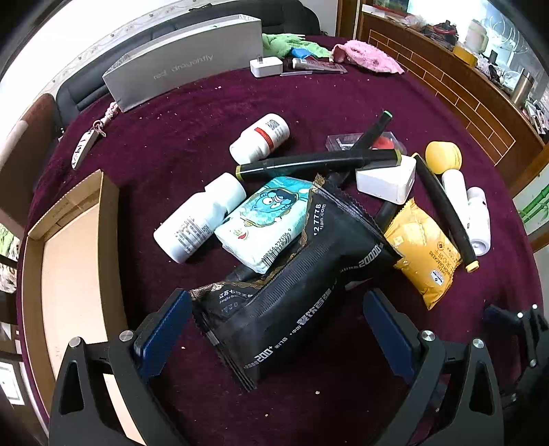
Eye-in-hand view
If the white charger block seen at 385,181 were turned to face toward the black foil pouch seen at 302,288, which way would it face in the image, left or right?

left

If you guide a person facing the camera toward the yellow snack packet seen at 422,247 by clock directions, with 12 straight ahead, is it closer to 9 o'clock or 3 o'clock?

9 o'clock

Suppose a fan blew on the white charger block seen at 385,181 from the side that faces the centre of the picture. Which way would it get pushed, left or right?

right

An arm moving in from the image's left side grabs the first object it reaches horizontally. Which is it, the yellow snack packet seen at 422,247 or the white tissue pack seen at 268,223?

the white tissue pack

